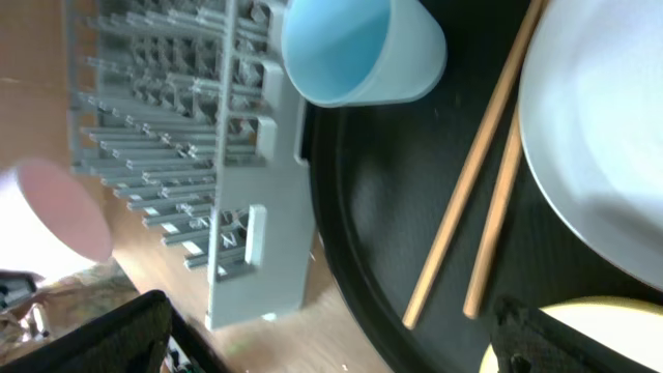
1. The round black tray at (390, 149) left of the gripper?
Nope.
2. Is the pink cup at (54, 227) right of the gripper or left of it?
Left.
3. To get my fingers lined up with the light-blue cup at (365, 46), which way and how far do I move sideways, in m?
0.02 m right.
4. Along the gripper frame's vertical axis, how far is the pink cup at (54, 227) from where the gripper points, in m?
0.04 m down.
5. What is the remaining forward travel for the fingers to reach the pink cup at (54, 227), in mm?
Approx. 104 mm.
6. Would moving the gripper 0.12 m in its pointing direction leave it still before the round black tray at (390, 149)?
Yep.
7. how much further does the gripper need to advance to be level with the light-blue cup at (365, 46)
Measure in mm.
Approx. 160 mm.
